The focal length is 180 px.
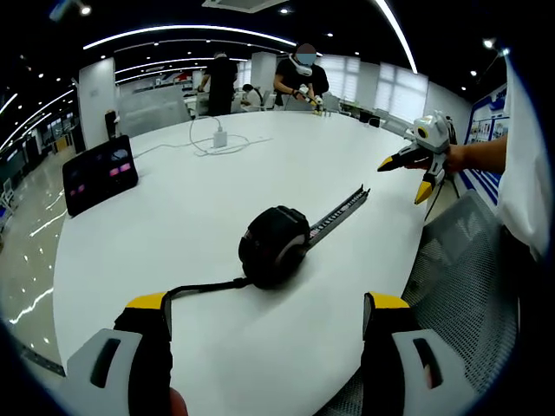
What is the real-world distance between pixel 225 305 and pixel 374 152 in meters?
0.835

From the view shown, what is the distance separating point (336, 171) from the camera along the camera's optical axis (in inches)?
19.23

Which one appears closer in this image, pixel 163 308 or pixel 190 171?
pixel 163 308

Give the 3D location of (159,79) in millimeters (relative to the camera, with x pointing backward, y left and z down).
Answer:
(-4320, 4027, -4684)

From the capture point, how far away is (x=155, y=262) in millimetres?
219

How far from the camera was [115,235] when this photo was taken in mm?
242

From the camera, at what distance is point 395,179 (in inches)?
19.79

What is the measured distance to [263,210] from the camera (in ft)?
1.075

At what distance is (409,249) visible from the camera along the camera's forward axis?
0.268m

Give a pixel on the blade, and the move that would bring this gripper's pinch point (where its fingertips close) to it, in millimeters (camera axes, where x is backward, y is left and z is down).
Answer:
(338, 211), offset (-209, -119, -58)

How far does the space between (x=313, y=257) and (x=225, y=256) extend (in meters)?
0.124

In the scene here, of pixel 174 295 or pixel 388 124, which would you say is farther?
pixel 388 124

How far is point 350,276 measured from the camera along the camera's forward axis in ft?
0.753

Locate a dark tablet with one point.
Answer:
(100,172)

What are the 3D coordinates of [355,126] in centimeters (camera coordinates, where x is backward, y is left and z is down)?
(-123.1, -65.9, -66.0)

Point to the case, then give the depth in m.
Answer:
(276, 245), 0.170 m

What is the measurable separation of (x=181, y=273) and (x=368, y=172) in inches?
22.04

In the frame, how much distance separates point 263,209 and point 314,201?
0.351 feet

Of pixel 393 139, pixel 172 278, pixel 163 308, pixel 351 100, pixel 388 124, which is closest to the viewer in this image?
pixel 163 308

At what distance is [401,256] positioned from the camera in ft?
0.842
